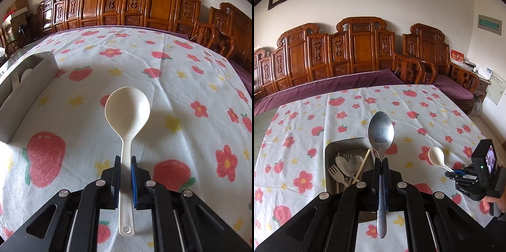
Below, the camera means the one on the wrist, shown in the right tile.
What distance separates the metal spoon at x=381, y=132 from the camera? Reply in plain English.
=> The distance from the camera to the metal spoon at x=381, y=132 is 13.2 cm.
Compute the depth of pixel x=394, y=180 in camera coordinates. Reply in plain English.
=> The distance between the camera and pixel x=394, y=180 comes out to 8.8 cm.
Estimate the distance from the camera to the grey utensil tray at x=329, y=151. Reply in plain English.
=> The grey utensil tray at x=329, y=151 is at a depth of 29.4 cm.
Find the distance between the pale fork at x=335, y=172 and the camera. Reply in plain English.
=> The distance between the lens and the pale fork at x=335, y=172 is 26.1 cm.
